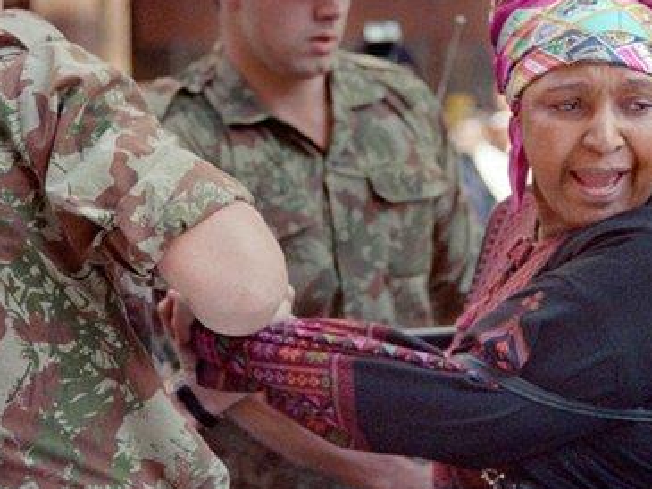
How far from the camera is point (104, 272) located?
2.28 metres

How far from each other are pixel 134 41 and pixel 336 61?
16.2 metres

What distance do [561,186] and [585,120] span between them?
3.5 inches

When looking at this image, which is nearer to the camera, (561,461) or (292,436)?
(561,461)

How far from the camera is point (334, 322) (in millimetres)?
2437

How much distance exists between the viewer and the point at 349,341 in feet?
7.75

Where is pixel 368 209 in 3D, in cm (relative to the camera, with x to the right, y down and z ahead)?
(8, -7, 371)

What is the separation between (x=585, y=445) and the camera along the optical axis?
2.23 meters

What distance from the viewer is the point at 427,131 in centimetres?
391

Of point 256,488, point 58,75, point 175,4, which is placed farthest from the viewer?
point 175,4

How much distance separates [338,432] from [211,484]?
0.55 feet

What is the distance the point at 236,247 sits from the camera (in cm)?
212

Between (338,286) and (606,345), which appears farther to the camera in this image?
(338,286)

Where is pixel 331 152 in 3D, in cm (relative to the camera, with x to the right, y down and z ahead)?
(1, -18, 372)

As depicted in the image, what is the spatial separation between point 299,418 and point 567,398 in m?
0.37

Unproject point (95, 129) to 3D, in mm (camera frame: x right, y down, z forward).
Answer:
(-250, -125, 2112)

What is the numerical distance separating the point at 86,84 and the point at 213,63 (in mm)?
1673

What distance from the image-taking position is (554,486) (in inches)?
88.7

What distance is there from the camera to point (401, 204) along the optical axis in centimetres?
374

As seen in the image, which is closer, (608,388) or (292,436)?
(608,388)

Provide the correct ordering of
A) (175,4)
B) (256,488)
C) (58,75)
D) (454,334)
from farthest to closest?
(175,4), (256,488), (454,334), (58,75)

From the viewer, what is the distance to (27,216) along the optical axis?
85.5 inches

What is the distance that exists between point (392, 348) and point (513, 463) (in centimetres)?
21
